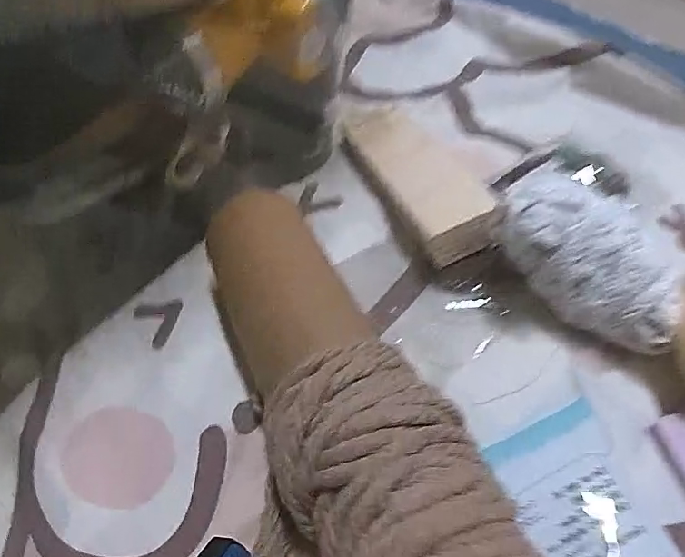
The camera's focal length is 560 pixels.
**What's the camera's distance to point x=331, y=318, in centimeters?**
approx. 16.0cm

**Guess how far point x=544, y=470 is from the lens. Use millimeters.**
approx. 152mm

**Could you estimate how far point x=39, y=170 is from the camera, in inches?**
approx. 7.6in

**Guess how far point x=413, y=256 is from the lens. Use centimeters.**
approx. 22.0cm

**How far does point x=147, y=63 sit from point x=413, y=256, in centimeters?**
approx. 13.3cm

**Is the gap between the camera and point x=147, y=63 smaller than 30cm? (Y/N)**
Y

